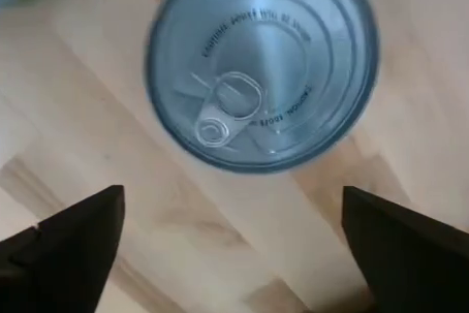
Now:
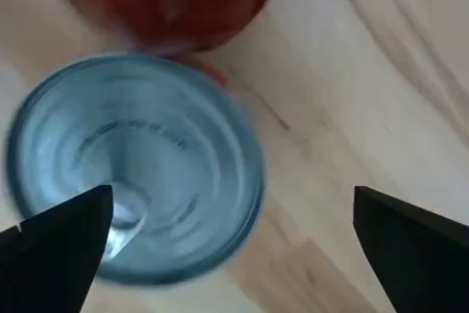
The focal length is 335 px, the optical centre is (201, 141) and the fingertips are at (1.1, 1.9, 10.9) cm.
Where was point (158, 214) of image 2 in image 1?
[272, 104]
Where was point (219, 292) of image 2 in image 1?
[285, 198]
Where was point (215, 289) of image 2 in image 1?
[283, 196]
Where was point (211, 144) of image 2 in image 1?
[333, 31]
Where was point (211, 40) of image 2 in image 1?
out of view
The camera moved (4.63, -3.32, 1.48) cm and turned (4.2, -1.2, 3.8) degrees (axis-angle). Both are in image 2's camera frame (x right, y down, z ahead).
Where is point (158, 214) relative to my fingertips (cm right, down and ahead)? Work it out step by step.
Same point in image 1: (272, 104)
Lens distortion: small
With the camera's turn undone = (272, 104) rotated by (-4.2, 1.2, -3.8) degrees = (277, 124)
Parallax in x = 277 - 158 = 119 px
Pixels from centre = 277 - 201 = 76 px
Depth = (focal length * move right - pixels from centre * move ahead) / parallax = (335 * 4.63 - 76 * 1.48) / 119 = (1551.05 - 112.48) / 119 = 1438.57 / 119 = 12.1 cm
Right of the camera = (x - centre x) * depth / focal length = (158 - 201) * 12.1 / 335 = -1.6 cm
Down from the camera = (y - centre y) * depth / focal length = (214 - 141) * 12.1 / 335 = 2.6 cm
From the fingertips = (right, down, depth) - fingertips = (-1.6, 2.6, 12.1) - (1.1, 1.9, 10.9) = (-2.7, 0.7, 1.2) cm
Would the fingertips close on that exact spot? maybe
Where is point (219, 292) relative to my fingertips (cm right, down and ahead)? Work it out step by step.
Same point in image 1: (285, 198)
Lens distortion: small
With the camera's turn undone = (285, 198) rotated by (-4.2, 1.2, -3.8) degrees = (298, 218)
Parallax in x = 298 - 219 = 79 px
Pixels from centre = 298 - 201 = 97 px
Depth = (focal length * move right - pixels from centre * move ahead) / parallax = (335 * 4.63 - 97 * 1.48) / 79 = (1551.05 - 143.56) / 79 = 1407.49 / 79 = 17.8 cm
Right of the camera = (x - centre x) * depth / focal length = (219 - 201) * 17.8 / 335 = 1.0 cm
Down from the camera = (y - centre y) * depth / focal length = (292 - 141) * 17.8 / 335 = 8.0 cm
From the fingertips = (right, down, depth) - fingertips = (1.0, 8.0, 17.8) - (1.1, 1.9, 10.9) = (-0.1, 6.1, 6.9) cm
Would the fingertips close on that exact spot? no
